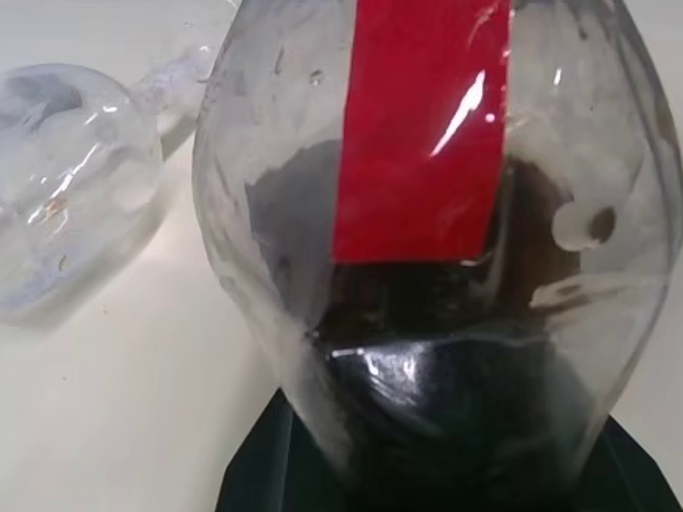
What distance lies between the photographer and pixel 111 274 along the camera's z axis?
228 mm

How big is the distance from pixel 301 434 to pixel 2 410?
150 mm

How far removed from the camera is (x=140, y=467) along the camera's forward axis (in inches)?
6.37

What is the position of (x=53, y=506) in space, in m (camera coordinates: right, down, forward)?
(-0.072, 0.063, 0.154)

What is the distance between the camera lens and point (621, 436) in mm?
69

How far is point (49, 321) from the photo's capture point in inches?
8.23

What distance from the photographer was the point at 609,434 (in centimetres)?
6.9

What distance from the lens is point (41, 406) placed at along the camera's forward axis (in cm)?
18.0

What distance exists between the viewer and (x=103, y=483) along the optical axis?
0.520ft

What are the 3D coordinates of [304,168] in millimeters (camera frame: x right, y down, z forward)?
(-4, -10, 73)

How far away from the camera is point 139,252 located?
23.8 centimetres

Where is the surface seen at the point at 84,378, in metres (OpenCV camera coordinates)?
(-0.078, 0.038, 0.188)

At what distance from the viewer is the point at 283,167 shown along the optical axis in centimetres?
7.5
